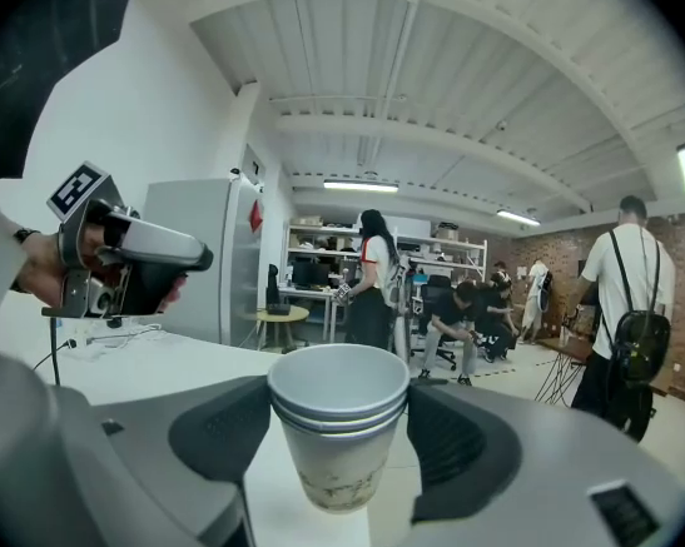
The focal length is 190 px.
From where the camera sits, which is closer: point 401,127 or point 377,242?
point 377,242

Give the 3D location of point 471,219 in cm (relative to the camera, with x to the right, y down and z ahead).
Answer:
(304.8, -131.1, 396.1)

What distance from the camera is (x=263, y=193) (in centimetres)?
193.2

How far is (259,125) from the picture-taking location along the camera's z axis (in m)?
1.553

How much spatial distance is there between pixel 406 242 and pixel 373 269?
8.884 feet

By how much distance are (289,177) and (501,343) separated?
478.2cm

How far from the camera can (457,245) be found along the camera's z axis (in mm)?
3548

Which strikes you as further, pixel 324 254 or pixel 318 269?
pixel 324 254

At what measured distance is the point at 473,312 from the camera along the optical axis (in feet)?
5.936

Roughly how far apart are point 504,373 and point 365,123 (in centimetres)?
360.7

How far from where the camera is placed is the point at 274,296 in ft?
8.635

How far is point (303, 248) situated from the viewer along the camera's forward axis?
3.560m

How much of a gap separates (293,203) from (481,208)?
13.553 ft

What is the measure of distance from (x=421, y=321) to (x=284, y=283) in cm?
234.1

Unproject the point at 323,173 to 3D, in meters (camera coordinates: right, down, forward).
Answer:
(-0.354, -1.945, 3.457)

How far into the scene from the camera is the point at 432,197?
3.588 meters

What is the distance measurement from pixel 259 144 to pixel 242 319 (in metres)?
1.755

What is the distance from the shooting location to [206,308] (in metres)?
0.755

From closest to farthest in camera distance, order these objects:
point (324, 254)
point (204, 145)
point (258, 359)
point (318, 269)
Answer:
1. point (258, 359)
2. point (204, 145)
3. point (318, 269)
4. point (324, 254)

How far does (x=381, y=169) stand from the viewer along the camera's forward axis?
314.4 centimetres

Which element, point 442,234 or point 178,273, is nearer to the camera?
point 178,273

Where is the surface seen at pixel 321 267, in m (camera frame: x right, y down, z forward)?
(-0.366, -0.110, 3.243)

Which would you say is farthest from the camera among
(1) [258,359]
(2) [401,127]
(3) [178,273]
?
(2) [401,127]
